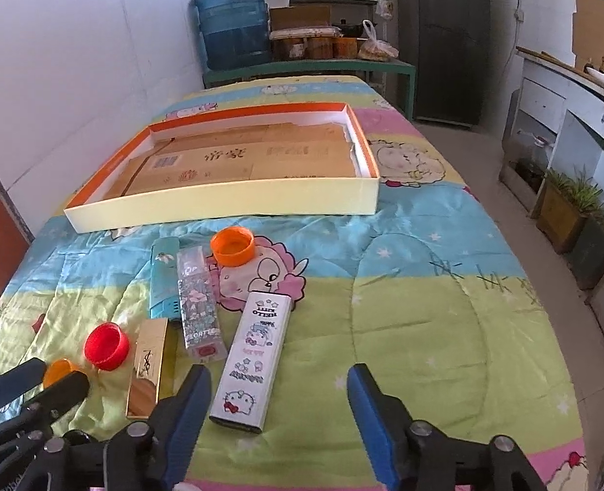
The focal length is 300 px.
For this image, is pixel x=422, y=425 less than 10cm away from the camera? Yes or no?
Yes.
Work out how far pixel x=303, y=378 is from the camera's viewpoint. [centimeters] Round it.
14cm.
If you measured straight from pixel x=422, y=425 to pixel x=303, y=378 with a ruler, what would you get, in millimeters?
81mm.
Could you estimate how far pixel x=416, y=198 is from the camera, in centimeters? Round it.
26cm.
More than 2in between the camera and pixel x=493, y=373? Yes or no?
Yes.
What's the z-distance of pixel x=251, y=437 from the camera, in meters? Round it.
0.12m.
